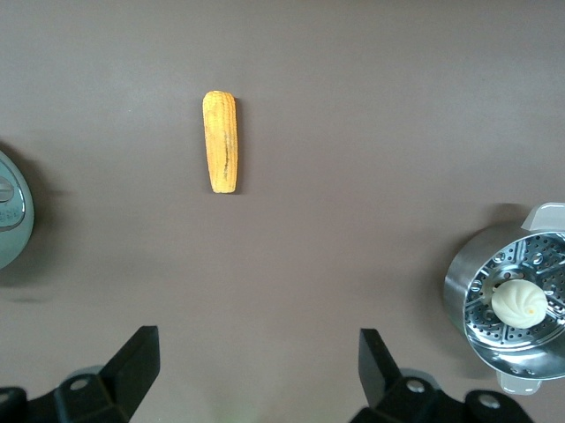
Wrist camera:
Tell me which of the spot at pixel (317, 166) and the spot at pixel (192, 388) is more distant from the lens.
spot at pixel (192, 388)
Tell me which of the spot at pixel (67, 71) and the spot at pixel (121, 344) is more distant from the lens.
spot at pixel (121, 344)
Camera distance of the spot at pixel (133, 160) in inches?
22.5
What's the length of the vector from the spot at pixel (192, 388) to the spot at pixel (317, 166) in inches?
19.0
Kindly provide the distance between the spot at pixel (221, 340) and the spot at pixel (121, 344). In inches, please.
7.6
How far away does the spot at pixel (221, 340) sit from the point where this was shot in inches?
24.7
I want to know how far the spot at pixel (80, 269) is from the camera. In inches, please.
24.2
